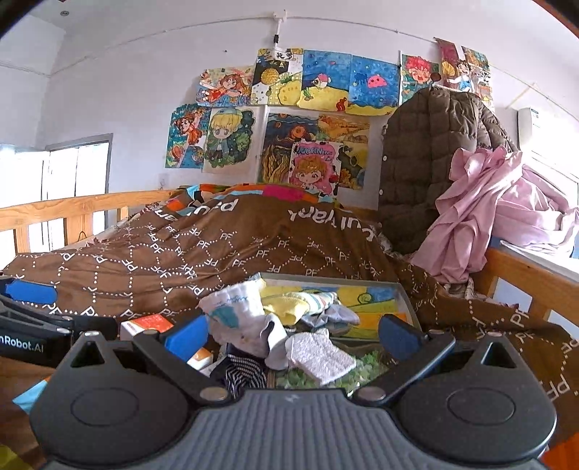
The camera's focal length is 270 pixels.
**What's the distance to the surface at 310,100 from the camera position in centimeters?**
about 125 cm

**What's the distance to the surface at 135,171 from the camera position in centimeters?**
about 142 cm

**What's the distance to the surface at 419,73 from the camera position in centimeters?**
about 115 cm

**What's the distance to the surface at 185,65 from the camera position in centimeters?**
about 128 cm

